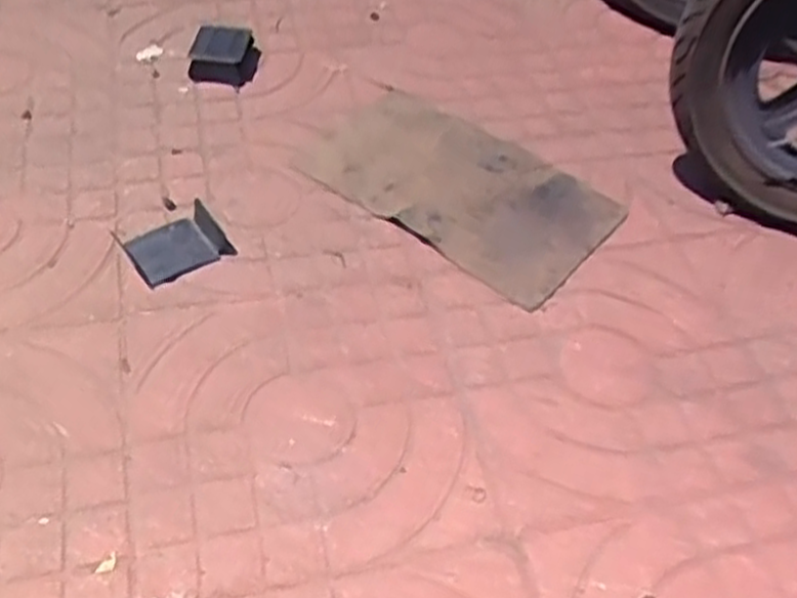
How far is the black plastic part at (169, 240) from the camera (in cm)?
83.9
